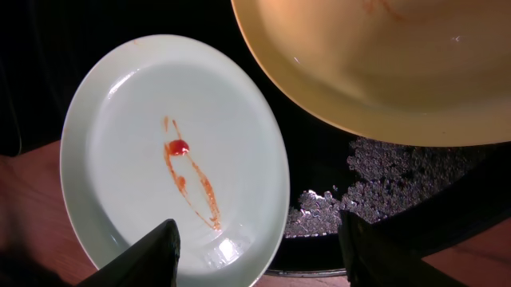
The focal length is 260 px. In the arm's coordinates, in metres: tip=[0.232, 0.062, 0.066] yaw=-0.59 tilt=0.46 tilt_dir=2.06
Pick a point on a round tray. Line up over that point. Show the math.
Round tray: at (311, 163)
Spot straight below the gripper: (290, 189)
Error right in the picture ≈ 0.005 m
Error up in the picture ≈ 0.008 m
Picture right, in the arm's axes = (cos(yaw), sin(yaw)) = (cos(-0.59), sin(-0.59)) = (0.831, -0.556)
Picture up, in the arm's axes = (-sin(yaw), cos(yaw)) = (0.556, 0.831)
Move = error right · picture right + error up · picture up = 0.005 · (0.831, -0.556) + 0.008 · (0.556, 0.831) = (0.009, 0.004) m
New position = tip + move = (0.232, 0.062) + (0.009, 0.004) = (0.241, 0.066) m
Distance to move = √(0.009² + 0.004²) = 0.010 m
Lined up already (within 0.02 m)? 0.010 < 0.02, so yes
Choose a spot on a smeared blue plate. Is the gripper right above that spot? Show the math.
Smeared blue plate: at (160, 143)
Spot straight below the gripper: (290, 189)
Error right in the picture ≈ -0.101 m
Error up in the picture ≈ 0.013 m
Picture right, in the arm's axes = (cos(yaw), sin(yaw)) = (cos(-0.59), sin(-0.59)) = (0.831, -0.556)
Picture up, in the arm's axes = (-sin(yaw), cos(yaw)) = (0.556, 0.831)
Move = error right · picture right + error up · picture up = -0.101 · (0.831, -0.556) + 0.013 · (0.556, 0.831) = (-0.077, 0.067) m
New position = tip + move = (0.232, 0.062) + (-0.077, 0.067) = (0.155, 0.129) m
Distance to move = √((-0.077)² + 0.067²) = 0.102 m
Lined up (within 0.02 m)? 0.102 ≥ 0.02, so no
